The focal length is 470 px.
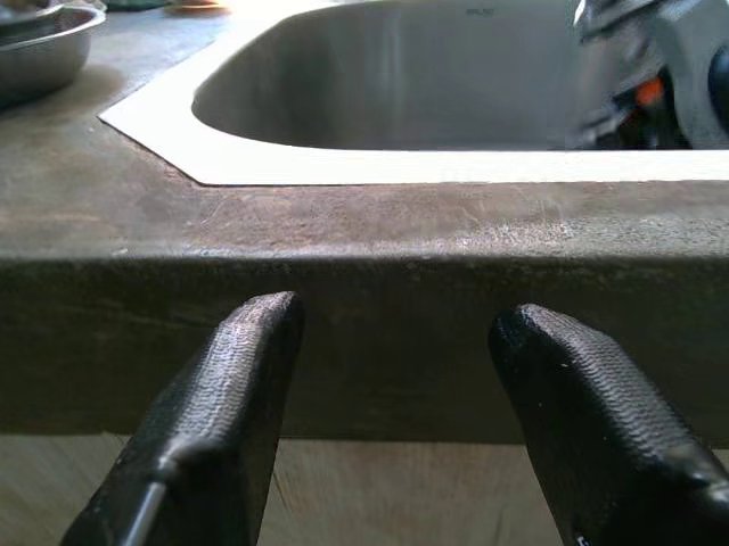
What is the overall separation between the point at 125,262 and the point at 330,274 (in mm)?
47

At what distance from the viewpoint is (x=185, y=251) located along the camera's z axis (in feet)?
0.345

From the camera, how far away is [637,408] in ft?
0.206

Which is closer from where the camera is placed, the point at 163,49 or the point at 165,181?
the point at 165,181

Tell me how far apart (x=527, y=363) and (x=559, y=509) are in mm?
26

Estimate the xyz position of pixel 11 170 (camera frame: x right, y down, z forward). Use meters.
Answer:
(-0.114, -0.033, 0.146)

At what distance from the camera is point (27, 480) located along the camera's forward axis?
0.711 feet

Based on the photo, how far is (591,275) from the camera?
0.101 metres

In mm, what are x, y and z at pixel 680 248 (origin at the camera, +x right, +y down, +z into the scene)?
(67, -5, 99)

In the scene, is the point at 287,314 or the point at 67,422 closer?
the point at 287,314

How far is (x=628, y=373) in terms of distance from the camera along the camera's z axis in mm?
69

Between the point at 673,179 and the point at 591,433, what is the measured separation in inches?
3.59

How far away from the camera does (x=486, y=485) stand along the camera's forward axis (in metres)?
0.191

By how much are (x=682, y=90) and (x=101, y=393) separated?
26.0cm

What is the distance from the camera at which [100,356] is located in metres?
0.126

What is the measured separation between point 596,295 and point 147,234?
106mm

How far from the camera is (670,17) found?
7.73 inches

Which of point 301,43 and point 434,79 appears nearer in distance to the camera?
point 301,43

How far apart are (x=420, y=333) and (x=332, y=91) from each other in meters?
0.433

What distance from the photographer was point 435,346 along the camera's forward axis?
0.384 feet

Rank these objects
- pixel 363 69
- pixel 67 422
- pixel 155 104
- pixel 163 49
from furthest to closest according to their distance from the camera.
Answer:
1. pixel 363 69
2. pixel 163 49
3. pixel 155 104
4. pixel 67 422

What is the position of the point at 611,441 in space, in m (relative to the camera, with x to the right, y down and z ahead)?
(0.033, 0.023, 0.062)

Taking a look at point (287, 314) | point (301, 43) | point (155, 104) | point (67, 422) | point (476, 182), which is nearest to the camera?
point (287, 314)
